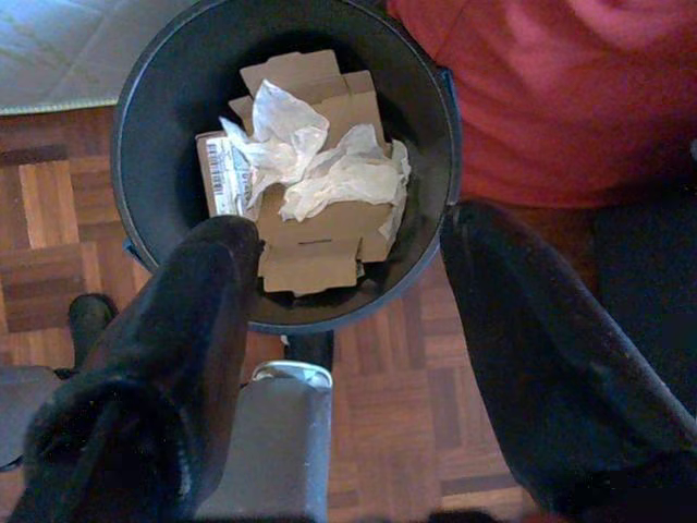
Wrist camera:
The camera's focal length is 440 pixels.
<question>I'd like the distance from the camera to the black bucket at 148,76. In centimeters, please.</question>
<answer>Estimated at 37.3 cm.</answer>
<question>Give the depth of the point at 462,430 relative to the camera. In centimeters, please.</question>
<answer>Close to 67.3 cm.</answer>
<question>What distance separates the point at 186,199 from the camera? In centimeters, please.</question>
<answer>The point at 186,199 sits about 48.1 cm away.</answer>
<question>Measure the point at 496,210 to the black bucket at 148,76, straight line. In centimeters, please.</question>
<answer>About 37.8 cm, straight-line.</answer>
